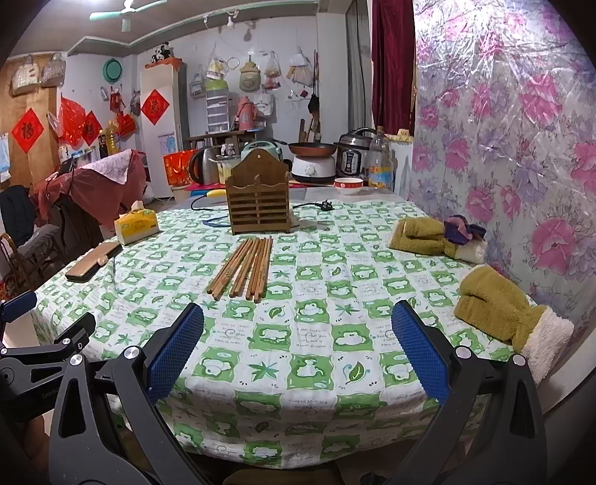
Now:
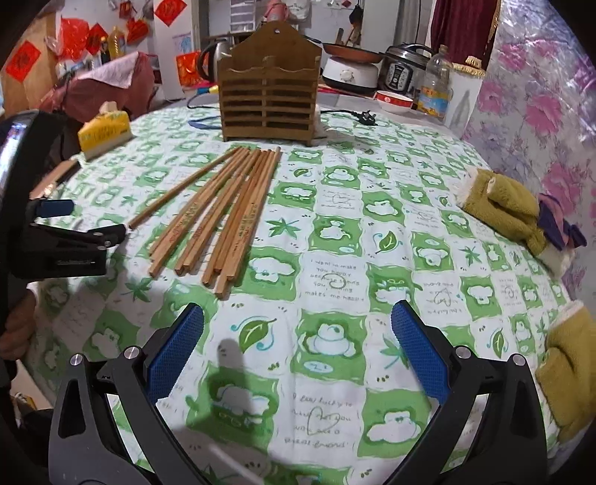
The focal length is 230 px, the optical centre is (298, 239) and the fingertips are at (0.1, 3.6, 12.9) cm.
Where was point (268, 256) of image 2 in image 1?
[276, 285]
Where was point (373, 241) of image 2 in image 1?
[328, 272]
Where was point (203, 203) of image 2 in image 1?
[234, 268]
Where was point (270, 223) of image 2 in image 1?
[274, 273]
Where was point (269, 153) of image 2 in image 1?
[265, 239]
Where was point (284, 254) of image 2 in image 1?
[283, 283]
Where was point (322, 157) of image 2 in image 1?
[297, 238]
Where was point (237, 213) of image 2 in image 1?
[255, 271]
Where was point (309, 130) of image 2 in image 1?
[287, 222]
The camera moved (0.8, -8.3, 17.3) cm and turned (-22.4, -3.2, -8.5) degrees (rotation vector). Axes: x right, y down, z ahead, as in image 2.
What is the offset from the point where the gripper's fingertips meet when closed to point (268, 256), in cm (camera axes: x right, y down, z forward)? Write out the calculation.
In image 1: (276, 285)
Lens distortion: small
Without the rotation = (276, 285) rotated by (22.4, 3.2, 8.5) degrees = (289, 191)
Disparity in y = 191 - 256 = -65 px
Pixels from centre = 191 - 239 = -48 px
Depth = (focal length × move down - pixels from centre × move ahead) / disparity = (230 × (-8.3) - (-48) × 17.3) / (-65) = (-1909 - (-830.4)) / (-65) = -1078.6 / (-65) = 16.6 cm
Right of the camera = (x - centre x) × depth / focal length = (268 - 298) × 16.6 / 230 = -2.2 cm
Down from the camera = (y - centre y) × depth / focal length = (256 - 239) × 16.6 / 230 = 1.2 cm
From the fingertips = (right, down, depth) - fingertips = (-2.2, 1.2, 16.6) - (0.1, 3.6, 12.9) = (-2.3, -2.4, 3.7) cm
If I closed now, would that point be between the fingertips? no
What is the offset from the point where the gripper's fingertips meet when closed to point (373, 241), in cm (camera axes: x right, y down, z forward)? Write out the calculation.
In image 1: (328, 272)
Lens distortion: small
Without the rotation = (328, 272) rotated by (22.4, 3.2, 8.5) degrees = (343, 186)
Disparity in y = 186 - 241 = -55 px
Pixels from centre = 186 - 239 = -53 px
Depth = (focal length × move down - pixels from centre × move ahead) / disparity = (230 × (-8.3) - (-53) × 17.3) / (-55) = (-1909 - (-916.9)) / (-55) = -992.1 / (-55) = 18.0 cm
Right of the camera ≈ 6.2 cm
Down from the camera ≈ 0.2 cm
From the fingertips = (right, down, depth) - fingertips = (6.2, 0.2, 18.0) - (0.1, 3.6, 12.9) = (6.1, -3.4, 5.1) cm
If I closed now, would that point be between the fingertips? no
